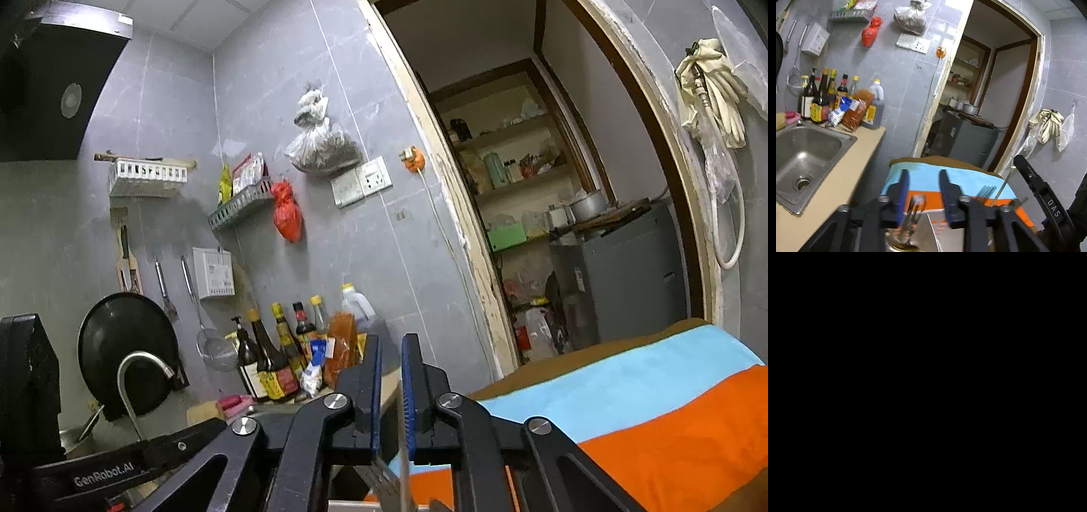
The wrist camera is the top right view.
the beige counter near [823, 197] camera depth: 0.20 metres
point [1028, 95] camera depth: 0.87 metres
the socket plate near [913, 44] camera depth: 0.63 metres
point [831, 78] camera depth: 0.56 metres
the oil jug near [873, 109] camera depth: 0.61 metres
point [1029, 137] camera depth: 0.77 metres
